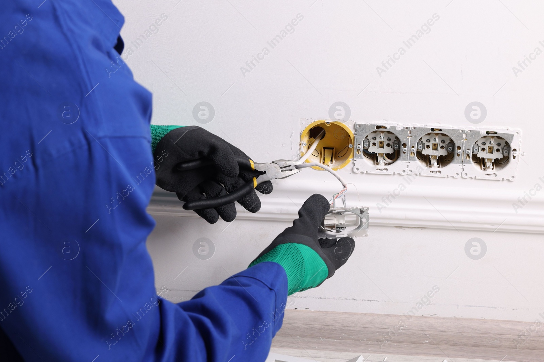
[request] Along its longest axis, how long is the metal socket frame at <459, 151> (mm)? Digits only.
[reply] 226
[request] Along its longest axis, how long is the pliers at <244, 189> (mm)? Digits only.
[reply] 145
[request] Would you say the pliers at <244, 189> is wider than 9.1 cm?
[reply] No
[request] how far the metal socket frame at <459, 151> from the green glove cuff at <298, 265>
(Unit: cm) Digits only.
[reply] 29.1
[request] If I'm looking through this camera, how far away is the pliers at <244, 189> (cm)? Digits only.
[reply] 52.5
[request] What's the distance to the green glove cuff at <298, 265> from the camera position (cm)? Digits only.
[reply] 48.4
